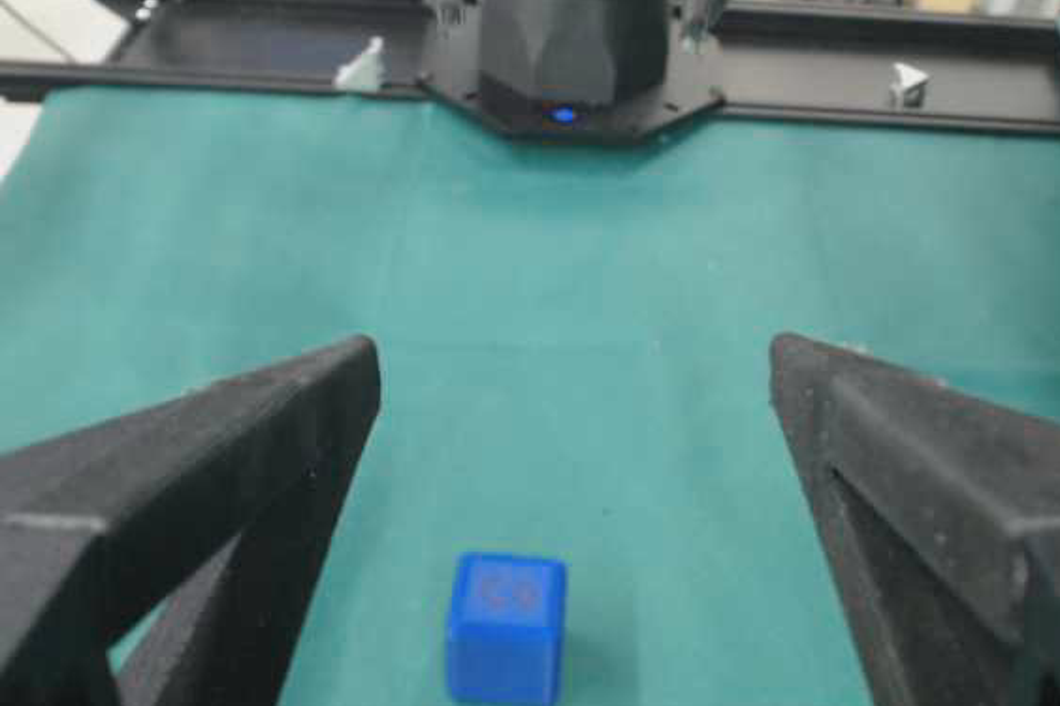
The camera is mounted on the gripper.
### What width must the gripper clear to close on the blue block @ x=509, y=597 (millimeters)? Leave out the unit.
38

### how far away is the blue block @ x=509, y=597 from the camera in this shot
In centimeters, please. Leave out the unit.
41.2

